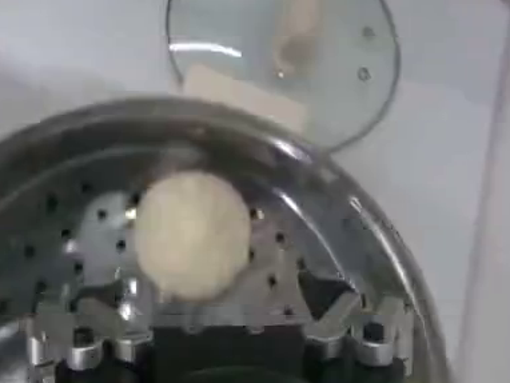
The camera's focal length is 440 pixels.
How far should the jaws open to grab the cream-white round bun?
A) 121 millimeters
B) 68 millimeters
B
